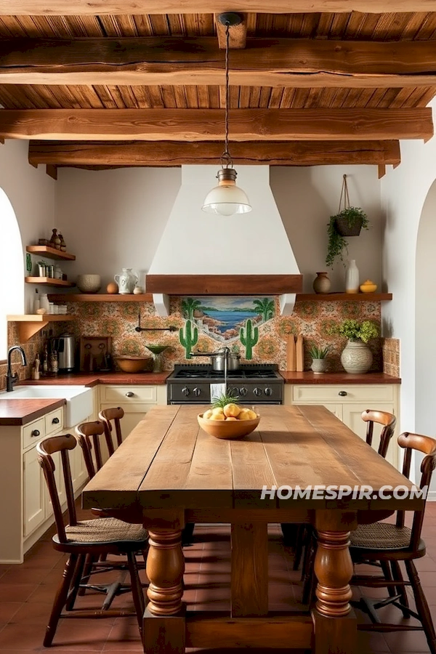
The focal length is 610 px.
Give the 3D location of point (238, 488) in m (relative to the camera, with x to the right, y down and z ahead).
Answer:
(0.07, 0.55, 2.09)

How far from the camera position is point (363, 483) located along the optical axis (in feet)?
7.02

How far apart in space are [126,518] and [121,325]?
3.77 m

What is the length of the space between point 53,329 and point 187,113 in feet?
8.16

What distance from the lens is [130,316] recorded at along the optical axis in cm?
590

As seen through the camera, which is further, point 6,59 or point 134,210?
point 134,210

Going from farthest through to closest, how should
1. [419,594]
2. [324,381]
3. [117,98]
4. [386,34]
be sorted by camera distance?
[324,381] > [117,98] > [386,34] > [419,594]

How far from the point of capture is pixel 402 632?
8.84ft

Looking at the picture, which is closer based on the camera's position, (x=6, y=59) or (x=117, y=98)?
(x=6, y=59)

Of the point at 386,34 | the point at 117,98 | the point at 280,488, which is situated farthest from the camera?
the point at 117,98

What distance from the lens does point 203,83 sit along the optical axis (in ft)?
12.0

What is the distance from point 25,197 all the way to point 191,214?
139cm

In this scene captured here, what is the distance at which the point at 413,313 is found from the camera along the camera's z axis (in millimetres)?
4797

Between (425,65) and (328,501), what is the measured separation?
103 inches

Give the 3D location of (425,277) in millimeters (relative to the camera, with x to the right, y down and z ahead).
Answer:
(1614, -382, 4734)

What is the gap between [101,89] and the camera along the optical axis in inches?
159

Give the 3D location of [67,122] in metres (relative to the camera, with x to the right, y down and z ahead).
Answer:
(-1.09, -1.48, 4.40)

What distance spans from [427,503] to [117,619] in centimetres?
274

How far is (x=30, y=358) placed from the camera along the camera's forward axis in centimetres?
519

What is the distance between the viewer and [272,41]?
134 inches

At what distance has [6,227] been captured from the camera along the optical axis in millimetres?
4754

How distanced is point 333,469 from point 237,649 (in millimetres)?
909

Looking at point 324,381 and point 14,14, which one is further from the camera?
point 324,381
